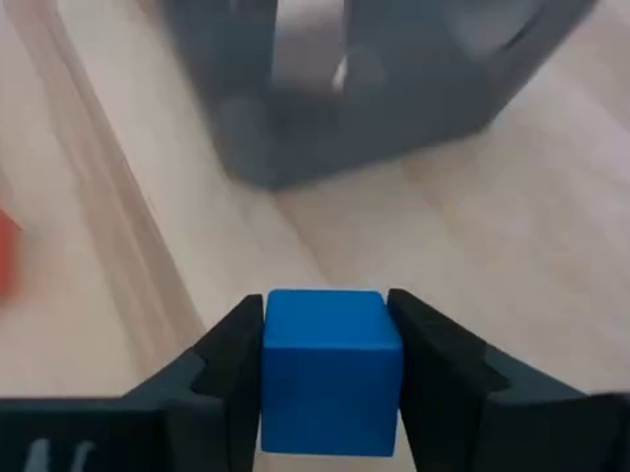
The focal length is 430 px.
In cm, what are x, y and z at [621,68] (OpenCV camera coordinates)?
(13.9, -7.6, 20.5)

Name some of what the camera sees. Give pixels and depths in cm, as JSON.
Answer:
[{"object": "blue cube", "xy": [331, 370], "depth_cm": 8.0}]

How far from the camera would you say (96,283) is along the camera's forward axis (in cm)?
14.8

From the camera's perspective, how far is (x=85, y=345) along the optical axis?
0.454 ft

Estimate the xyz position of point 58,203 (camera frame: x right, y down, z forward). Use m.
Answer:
(-0.102, -0.013, 0.160)

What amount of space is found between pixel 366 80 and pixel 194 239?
0.272 ft

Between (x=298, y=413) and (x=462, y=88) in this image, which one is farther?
(x=462, y=88)

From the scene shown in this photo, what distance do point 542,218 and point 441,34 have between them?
8.8 centimetres

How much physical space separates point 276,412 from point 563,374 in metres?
0.11

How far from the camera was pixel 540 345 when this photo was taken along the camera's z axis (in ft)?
0.49

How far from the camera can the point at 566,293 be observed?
158mm

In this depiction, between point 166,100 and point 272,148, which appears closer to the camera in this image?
point 272,148

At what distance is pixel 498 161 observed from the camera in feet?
0.59

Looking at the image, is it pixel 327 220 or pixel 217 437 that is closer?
pixel 217 437

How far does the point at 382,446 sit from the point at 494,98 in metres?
0.13

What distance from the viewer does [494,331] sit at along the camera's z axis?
150 mm

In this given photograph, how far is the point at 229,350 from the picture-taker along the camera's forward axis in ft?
0.24

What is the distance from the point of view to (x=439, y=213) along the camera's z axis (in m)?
0.17
